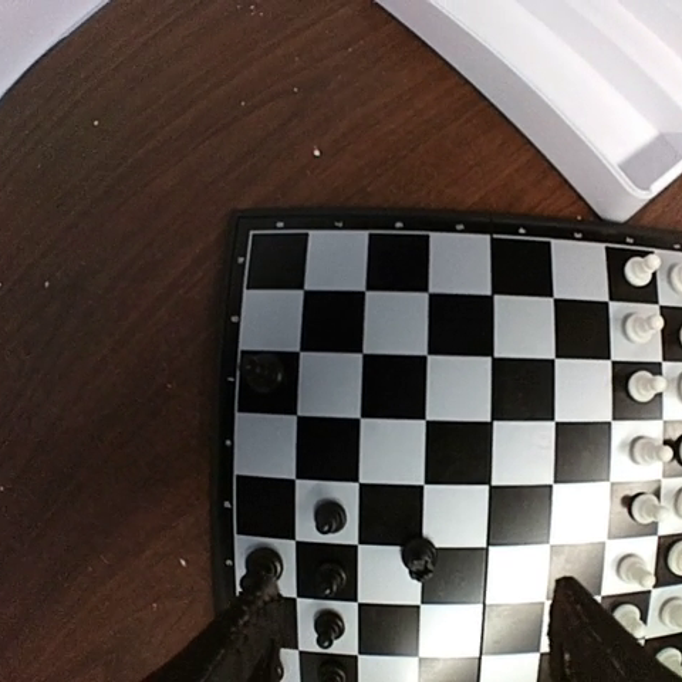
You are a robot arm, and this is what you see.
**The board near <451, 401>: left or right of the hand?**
That's right.

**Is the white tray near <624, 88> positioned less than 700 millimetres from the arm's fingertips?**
yes

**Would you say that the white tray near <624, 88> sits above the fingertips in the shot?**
Yes.

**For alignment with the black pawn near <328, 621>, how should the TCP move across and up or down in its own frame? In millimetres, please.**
Move the gripper 44 millimetres to the left and 122 millimetres down.

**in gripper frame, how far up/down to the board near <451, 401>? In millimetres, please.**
The TCP, moving up or down in gripper coordinates to center on the board near <451, 401>, needs to go 29 millimetres down.

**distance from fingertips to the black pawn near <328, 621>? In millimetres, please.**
Distance is 150 millimetres.

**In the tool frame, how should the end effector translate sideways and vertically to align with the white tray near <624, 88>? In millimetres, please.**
In the tool frame, pointing the fingers straight at the white tray near <624, 88> calls for a shift of 139 millimetres to the right and 140 millimetres up.

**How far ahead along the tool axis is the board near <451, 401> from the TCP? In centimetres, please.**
I'd say 13.9 centimetres.

